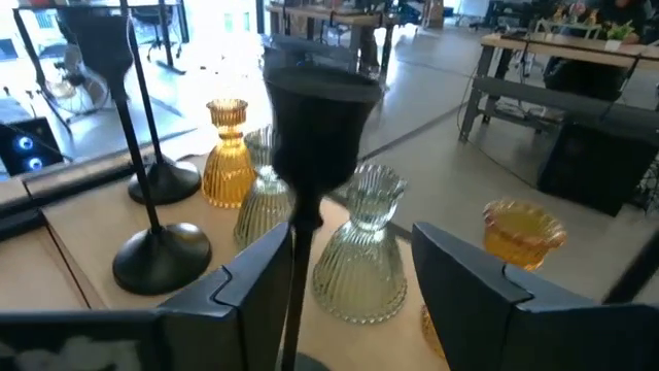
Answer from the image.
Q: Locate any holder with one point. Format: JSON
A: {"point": [313, 134]}
